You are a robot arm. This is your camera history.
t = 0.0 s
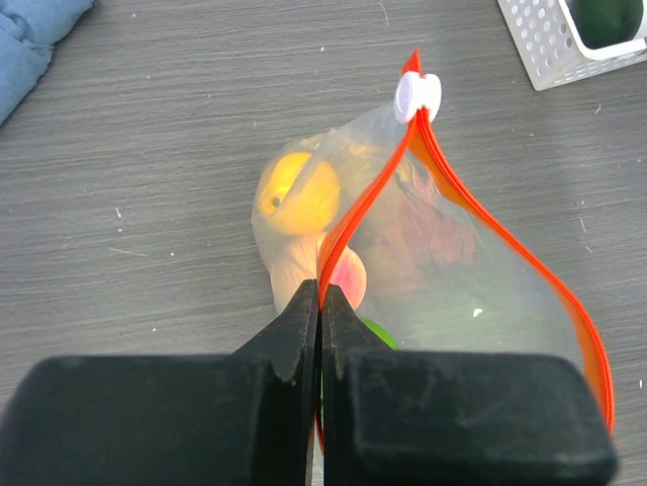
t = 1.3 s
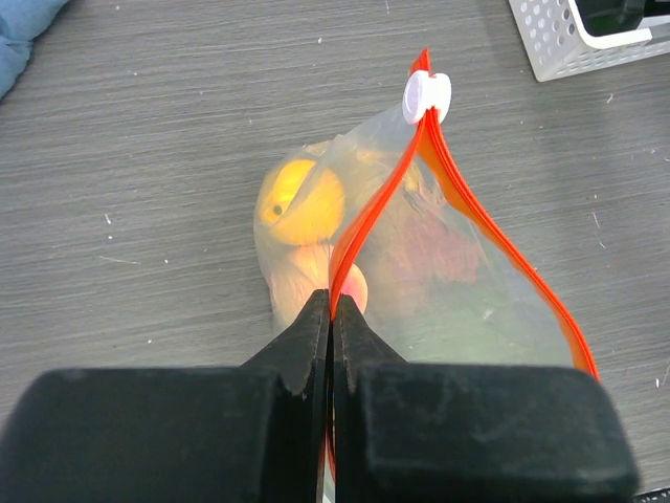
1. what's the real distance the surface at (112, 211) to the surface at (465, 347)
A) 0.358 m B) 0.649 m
A)
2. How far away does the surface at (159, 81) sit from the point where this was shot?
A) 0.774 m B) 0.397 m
B)
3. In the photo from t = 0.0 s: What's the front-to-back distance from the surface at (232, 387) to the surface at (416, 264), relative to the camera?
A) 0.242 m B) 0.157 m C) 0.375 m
C)
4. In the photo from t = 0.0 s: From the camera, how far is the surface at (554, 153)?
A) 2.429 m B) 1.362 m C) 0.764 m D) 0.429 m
D)
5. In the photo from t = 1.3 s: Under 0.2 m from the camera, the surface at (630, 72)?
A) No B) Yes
A)
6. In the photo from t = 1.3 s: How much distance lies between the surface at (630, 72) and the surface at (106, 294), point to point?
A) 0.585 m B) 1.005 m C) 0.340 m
A)
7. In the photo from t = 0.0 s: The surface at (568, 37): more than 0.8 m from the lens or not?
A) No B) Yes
A)
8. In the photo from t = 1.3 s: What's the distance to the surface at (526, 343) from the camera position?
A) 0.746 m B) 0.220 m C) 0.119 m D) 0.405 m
D)
